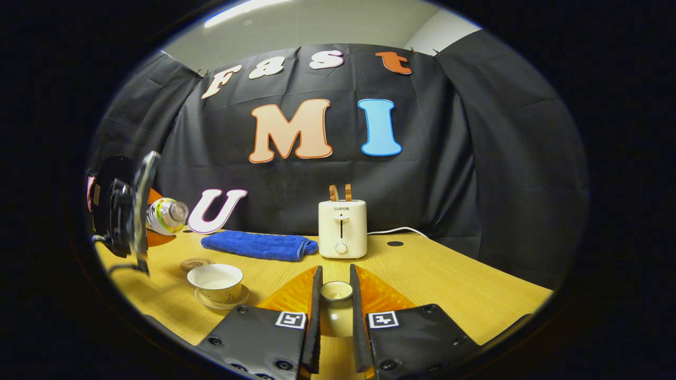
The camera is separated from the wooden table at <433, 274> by 29cm.
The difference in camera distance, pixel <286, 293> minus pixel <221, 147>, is -68cm.
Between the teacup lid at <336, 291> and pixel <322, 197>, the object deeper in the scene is pixel <322, 197>.
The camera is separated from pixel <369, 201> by 71cm.
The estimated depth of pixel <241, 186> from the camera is 78cm.
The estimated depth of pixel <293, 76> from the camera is 71cm.
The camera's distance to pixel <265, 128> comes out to 71cm.
